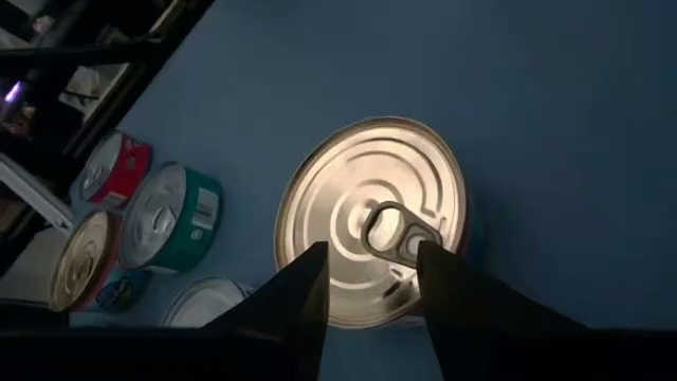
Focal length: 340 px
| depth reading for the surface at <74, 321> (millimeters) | 347 |
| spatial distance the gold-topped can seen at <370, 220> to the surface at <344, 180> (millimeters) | 27 |
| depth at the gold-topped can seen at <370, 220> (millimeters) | 127 |
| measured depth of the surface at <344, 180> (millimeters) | 147 |
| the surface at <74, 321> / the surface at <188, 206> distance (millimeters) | 227 |
